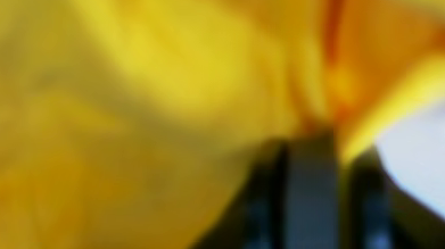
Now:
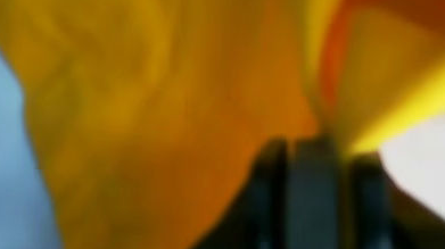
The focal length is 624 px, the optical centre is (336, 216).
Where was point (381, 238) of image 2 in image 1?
on the gripper
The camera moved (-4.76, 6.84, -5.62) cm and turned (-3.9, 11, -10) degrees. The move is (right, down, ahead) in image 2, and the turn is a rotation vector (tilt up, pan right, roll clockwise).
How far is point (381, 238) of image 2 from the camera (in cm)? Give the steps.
Match in image 1: it moves with the camera, so can't triangulate
Estimated depth ~ 9.3 cm
